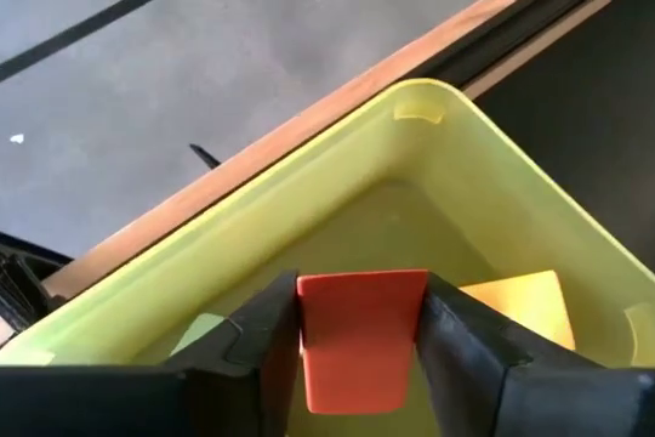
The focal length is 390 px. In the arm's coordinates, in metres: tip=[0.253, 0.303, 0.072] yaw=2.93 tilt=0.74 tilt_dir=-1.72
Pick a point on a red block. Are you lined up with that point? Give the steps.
Red block: at (359, 305)
Spot straight below the gripper: (359, 290)
Offset right in the picture ≈ 0.000 m
Offset up in the picture ≈ -0.007 m
Picture right, in the arm's axes = (cos(yaw), sin(yaw)) = (cos(2.93), sin(2.93)) = (-0.978, 0.210)
Picture up, in the arm's axes = (-sin(yaw), cos(yaw)) = (-0.210, -0.978)
Move = offset right · picture right + offset up · picture up = 0.000 · (-0.978, 0.210) + (-0.007) · (-0.210, -0.978) = (0.001, 0.007) m
Target = tip + move = (0.253, 0.303) + (0.001, 0.007) = (0.254, 0.310) m
Length of the move = √(0.001² + 0.007²) = 0.007 m
Lined up (within 0.02 m)? 0.007 < 0.02, so yes
